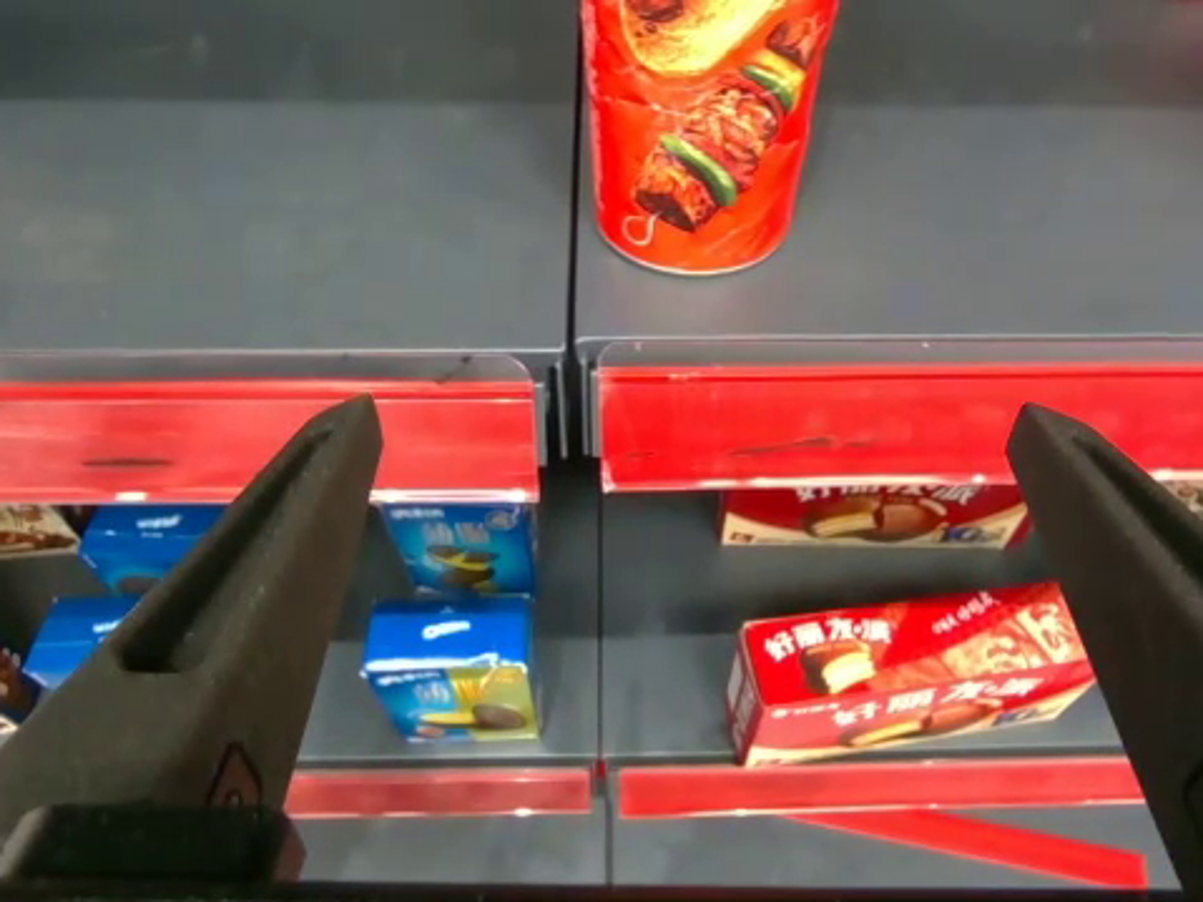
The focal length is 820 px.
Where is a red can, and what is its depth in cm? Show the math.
Position in the image: (696, 126)
Opposite edges: (591, 136), (807, 136)
Size in the image = 807 - 591 = 216 px
Actual size ≈ 6.3 cm
Distance = focal length · actual size / size in the image = 820 · 6.3 / 216 = 23.9 cm
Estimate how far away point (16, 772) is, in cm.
6.6
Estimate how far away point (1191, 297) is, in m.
0.259
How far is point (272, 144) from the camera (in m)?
0.310
